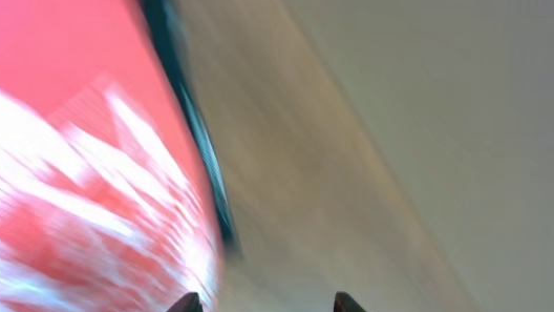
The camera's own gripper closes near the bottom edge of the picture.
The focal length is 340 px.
How far ahead of the fingertips is the red T-shirt at (28, 208), measured along the gripper's pointing direction in mm? Answer in JSON. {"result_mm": 112}
Is the target, the red T-shirt at (28, 208), left or right of where the fingers are? Answer in JSON. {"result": "left"}
